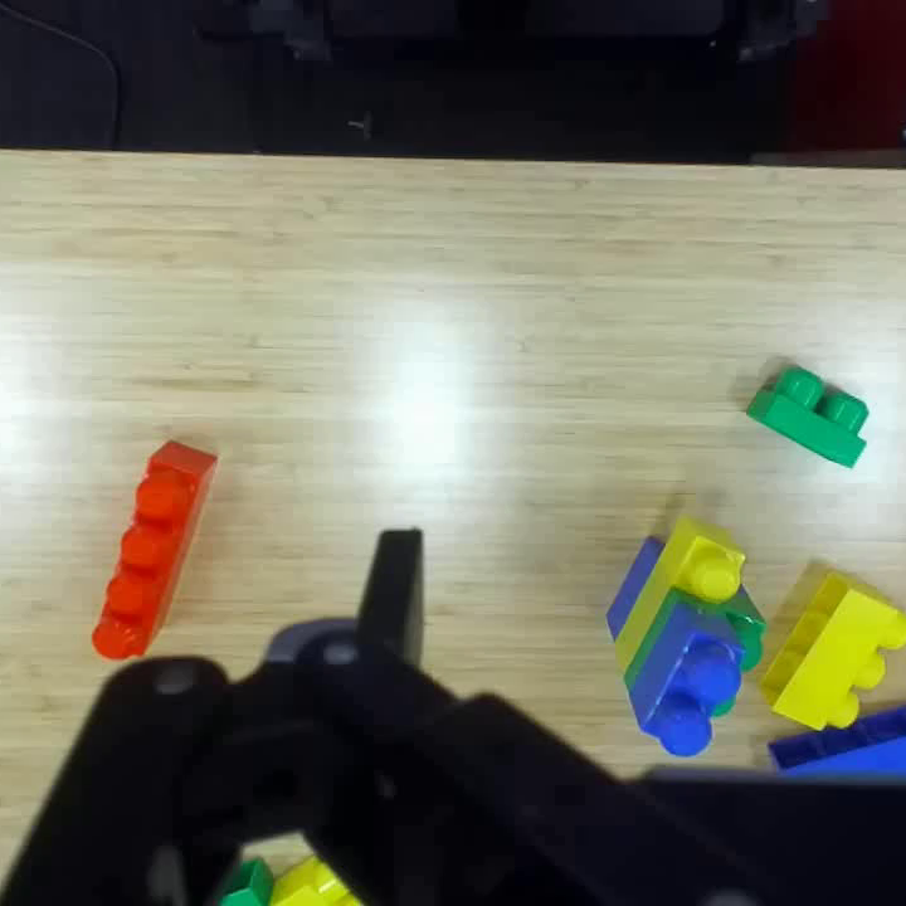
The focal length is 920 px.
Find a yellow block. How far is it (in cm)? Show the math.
Location: (842, 647)
Opposite edges: (796, 719), (876, 594)
Size in the image = sqrt((876 - 796)^2 + (719 - 594)^2) = 148 px
True size: about 9.6 cm
Distance from the camera = focal length * true size / size in the image = 920 * 9.6 / 148 = 59.7 cm
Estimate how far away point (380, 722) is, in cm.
9.8
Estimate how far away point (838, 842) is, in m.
0.087
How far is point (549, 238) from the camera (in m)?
0.533
